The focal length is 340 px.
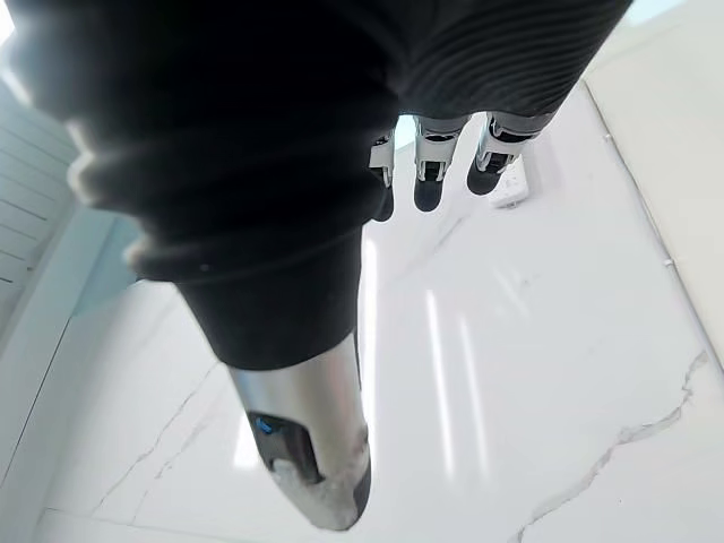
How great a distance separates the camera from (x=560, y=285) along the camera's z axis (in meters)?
0.53

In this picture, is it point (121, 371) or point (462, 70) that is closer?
point (462, 70)

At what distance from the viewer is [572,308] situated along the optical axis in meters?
0.51

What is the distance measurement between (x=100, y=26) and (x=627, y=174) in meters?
0.69

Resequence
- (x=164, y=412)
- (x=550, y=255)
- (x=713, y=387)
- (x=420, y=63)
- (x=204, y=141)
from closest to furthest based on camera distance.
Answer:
(x=204, y=141)
(x=420, y=63)
(x=713, y=387)
(x=550, y=255)
(x=164, y=412)

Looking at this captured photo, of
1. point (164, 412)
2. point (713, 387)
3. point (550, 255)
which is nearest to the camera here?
point (713, 387)

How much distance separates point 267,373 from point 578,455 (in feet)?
1.75

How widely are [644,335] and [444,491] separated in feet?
1.15

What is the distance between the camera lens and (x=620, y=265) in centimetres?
49.8

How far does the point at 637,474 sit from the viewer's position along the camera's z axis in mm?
405

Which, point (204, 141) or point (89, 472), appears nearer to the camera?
point (204, 141)

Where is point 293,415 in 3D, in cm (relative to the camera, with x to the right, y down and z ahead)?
(-1.2, 2.6, 6.7)

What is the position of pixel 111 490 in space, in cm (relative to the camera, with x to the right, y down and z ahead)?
(-60.2, 51.0, 84.3)

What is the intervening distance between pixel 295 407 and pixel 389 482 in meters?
0.57

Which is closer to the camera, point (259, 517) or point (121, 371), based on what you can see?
point (259, 517)

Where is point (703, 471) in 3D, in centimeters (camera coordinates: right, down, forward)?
(39.2, 20.8, 37.2)

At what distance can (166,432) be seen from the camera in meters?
0.83

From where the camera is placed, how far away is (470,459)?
1.663ft

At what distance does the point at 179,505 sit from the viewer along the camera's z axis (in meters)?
0.72

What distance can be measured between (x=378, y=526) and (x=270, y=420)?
0.59m

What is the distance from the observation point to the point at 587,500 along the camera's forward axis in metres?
0.42

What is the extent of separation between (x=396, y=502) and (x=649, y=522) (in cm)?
31.9

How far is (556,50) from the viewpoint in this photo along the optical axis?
0.253ft
